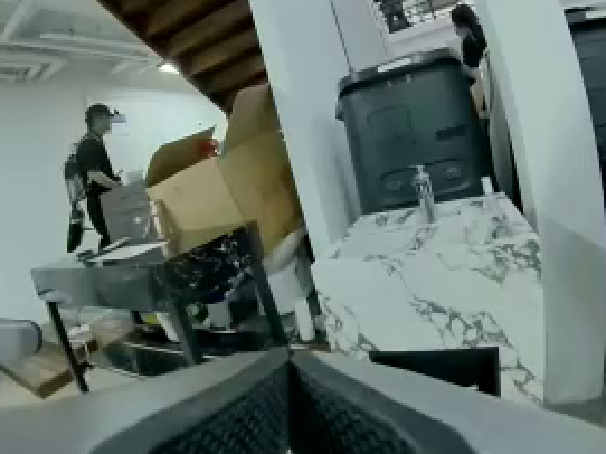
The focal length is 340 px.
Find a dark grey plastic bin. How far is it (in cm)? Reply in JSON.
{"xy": [408, 112], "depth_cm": 123.5}
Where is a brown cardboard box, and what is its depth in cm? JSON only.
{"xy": [249, 184], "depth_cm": 135.9}
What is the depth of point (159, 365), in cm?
131.0
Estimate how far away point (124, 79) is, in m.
3.75
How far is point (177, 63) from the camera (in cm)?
276.6
